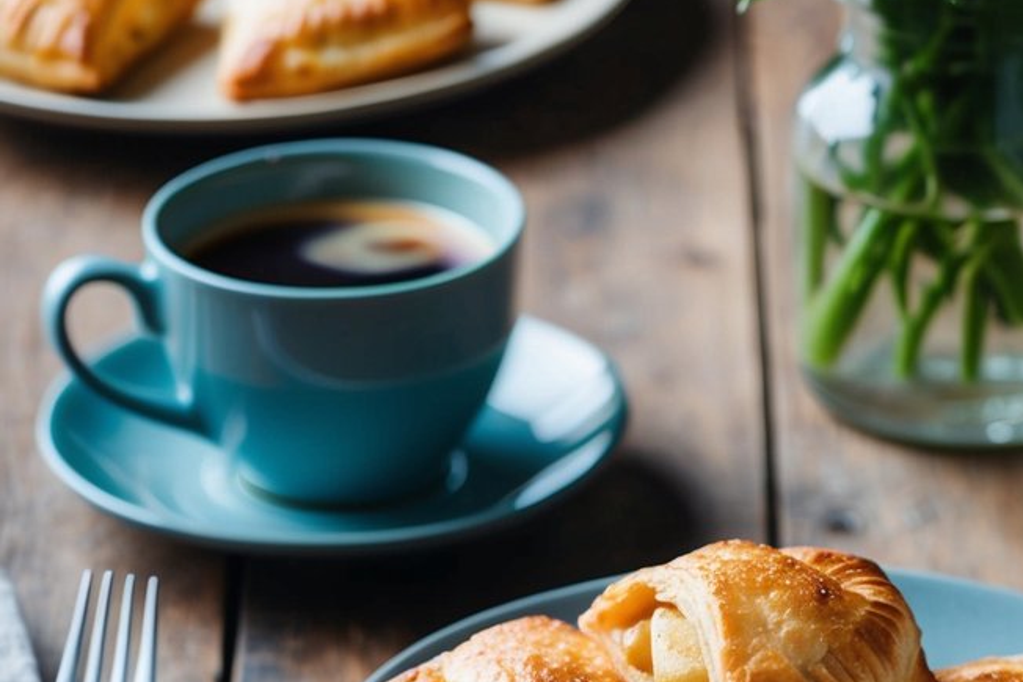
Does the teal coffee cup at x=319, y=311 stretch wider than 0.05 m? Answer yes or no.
yes
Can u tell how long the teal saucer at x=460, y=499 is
0.164 m.
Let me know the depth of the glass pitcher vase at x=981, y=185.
Maybe 1.043 m.
